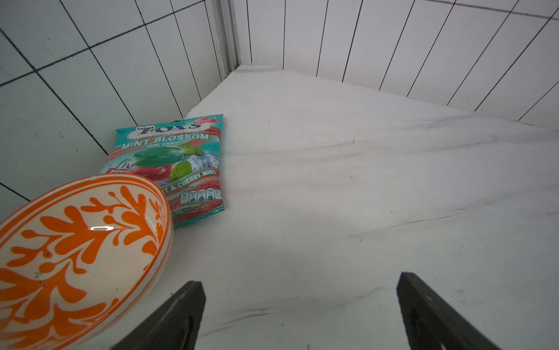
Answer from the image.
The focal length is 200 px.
The estimated depth of the spot at pixel column 277, row 47 from the camera is 402mm.
From the viewpoint of this photo, the spot at pixel column 83, row 303 is 146mm away.
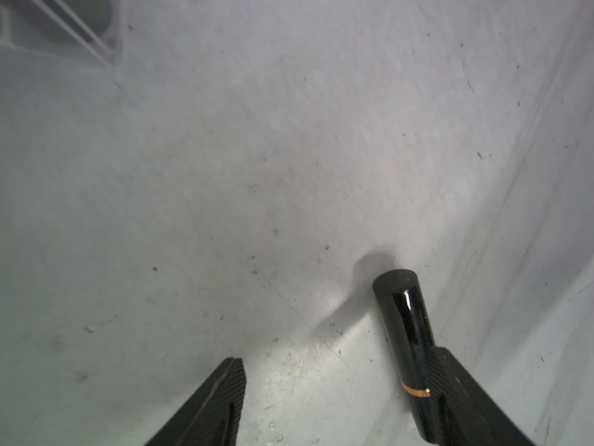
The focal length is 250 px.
The estimated depth of the spot at pixel column 492, row 294 from the camera is 128mm.
From the viewpoint of this photo, the spot at pixel column 327, row 76 is 96mm away.
